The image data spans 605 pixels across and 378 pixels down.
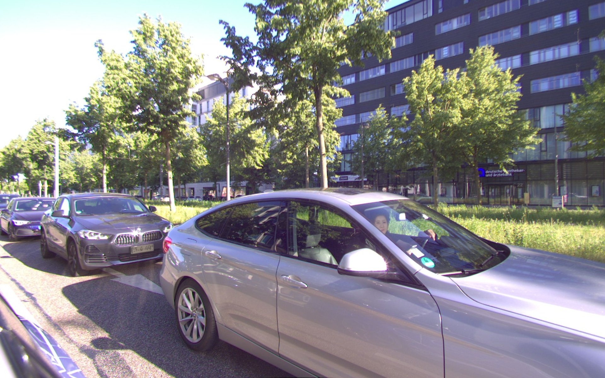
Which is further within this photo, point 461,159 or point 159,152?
point 159,152

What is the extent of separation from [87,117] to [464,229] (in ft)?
85.0

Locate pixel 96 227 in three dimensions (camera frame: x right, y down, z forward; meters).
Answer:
(-3.56, 0.69, 5.56)

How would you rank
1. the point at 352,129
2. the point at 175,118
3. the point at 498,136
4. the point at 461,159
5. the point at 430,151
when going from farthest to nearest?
the point at 352,129, the point at 498,136, the point at 461,159, the point at 430,151, the point at 175,118

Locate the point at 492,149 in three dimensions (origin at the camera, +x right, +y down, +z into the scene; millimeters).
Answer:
(15907, -3053, 25750)

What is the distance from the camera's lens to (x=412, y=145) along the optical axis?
18.5 meters

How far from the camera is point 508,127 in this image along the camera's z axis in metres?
24.1

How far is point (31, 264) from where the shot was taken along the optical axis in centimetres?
691

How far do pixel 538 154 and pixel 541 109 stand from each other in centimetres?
493

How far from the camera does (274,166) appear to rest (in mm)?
48135

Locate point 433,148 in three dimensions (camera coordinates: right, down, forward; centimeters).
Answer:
(788, -221, 1831)

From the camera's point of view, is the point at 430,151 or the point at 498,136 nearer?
the point at 430,151

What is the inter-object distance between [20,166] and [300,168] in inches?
1484

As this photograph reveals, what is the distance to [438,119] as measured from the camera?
57.3 ft

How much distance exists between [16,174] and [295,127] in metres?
40.7

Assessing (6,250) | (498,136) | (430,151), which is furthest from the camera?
(498,136)

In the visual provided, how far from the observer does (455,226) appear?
2.80m

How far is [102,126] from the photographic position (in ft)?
69.9

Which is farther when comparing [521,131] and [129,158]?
[129,158]

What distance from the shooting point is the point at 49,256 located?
746cm

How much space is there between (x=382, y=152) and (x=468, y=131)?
47.3ft

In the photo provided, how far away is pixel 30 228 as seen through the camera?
33.1 feet

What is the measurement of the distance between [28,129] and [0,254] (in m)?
36.7
